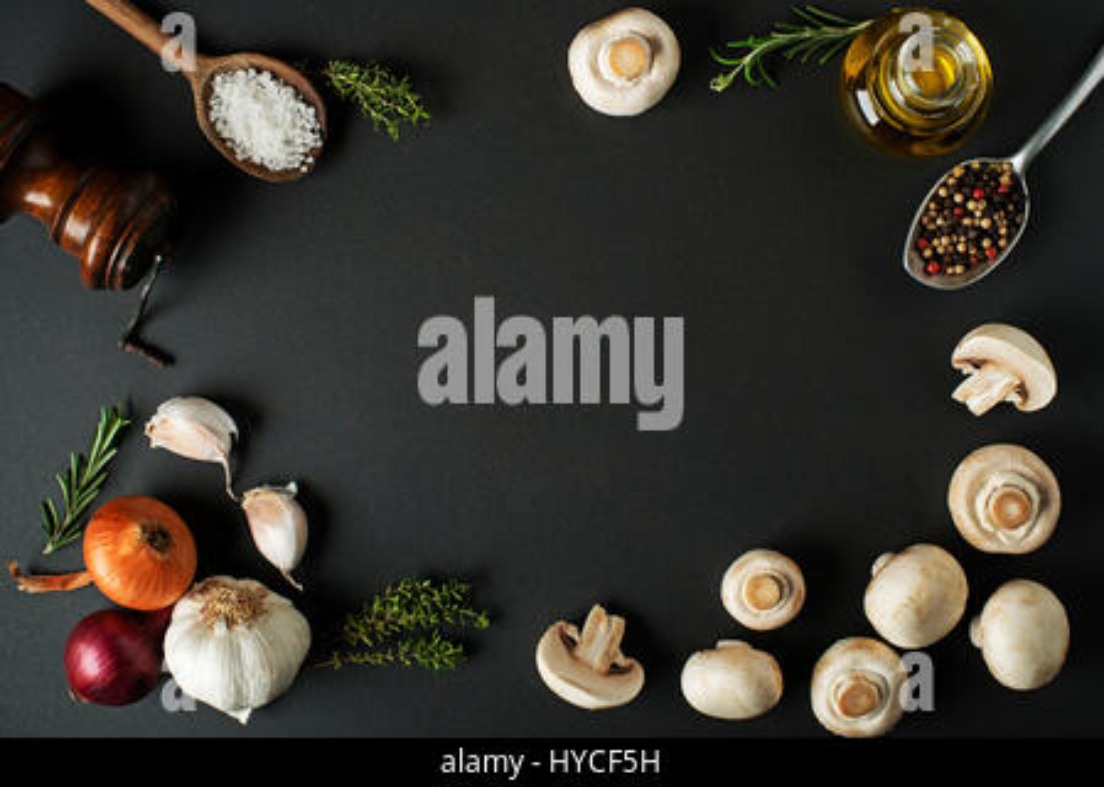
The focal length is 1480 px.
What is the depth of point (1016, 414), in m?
0.575
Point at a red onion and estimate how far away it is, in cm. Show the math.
Pixel: (116, 655)
Edge pixels: (72, 692), (170, 608)
Size in pixels = sqrt((170 - 72)**2 + (692 - 608)**2) = 129 px
Physical size ~ 4.9 cm
Depth = focal length * physical size / size in pixels = 1480 * 4.9 / 129 = 56.2 cm
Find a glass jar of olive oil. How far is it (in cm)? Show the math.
Pixel: (915, 82)
Edge pixels: (844, 62), (987, 102)
Size in pixels = sqrt((987 - 844)**2 + (102 - 62)**2) = 148 px
Physical size ~ 5.5 cm
Depth = focal length * physical size / size in pixels = 1480 * 5.5 / 148 = 55.0 cm
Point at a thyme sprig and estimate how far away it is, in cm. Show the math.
Pixel: (409, 628)
Edge pixels: (325, 662), (485, 613)
Size in pixels = sqrt((485 - 325)**2 + (662 - 613)**2) = 167 px
Physical size ~ 6.5 cm
Depth = focal length * physical size / size in pixels = 1480 * 6.5 / 167 = 57.6 cm
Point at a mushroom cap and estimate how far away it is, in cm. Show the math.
Pixel: (1004, 500)
Edge pixels: (957, 468), (1053, 529)
Size in pixels = sqrt((1053 - 957)**2 + (529 - 468)**2) = 114 px
Physical size ~ 4.3 cm
Depth = focal length * physical size / size in pixels = 1480 * 4.3 / 114 = 55.8 cm
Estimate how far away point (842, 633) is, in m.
0.579
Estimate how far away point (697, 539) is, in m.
0.579
